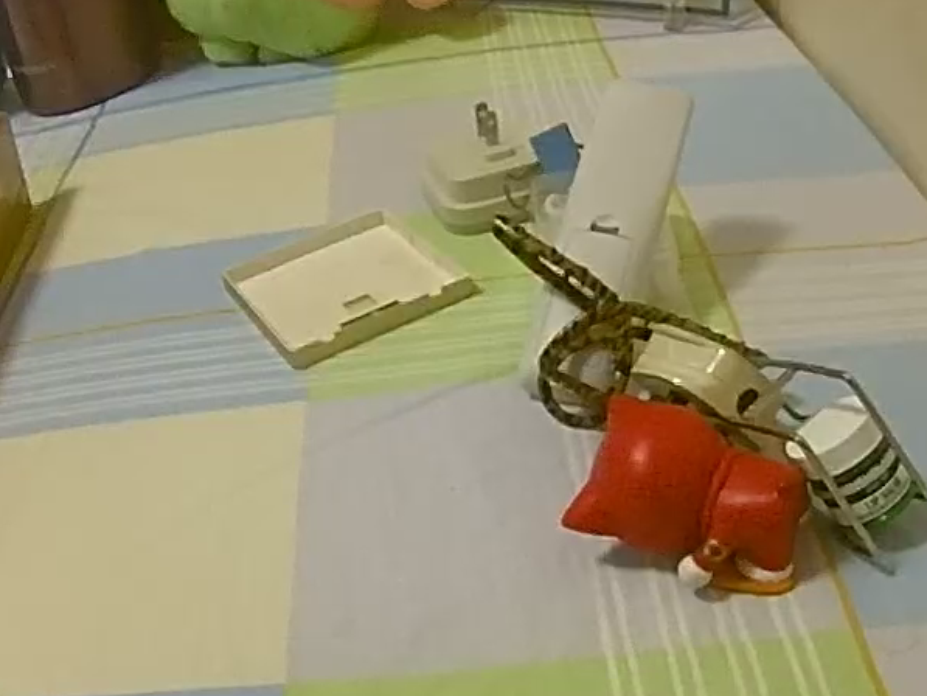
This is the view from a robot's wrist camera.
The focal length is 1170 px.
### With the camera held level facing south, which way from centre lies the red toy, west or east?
west

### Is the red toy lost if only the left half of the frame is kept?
yes

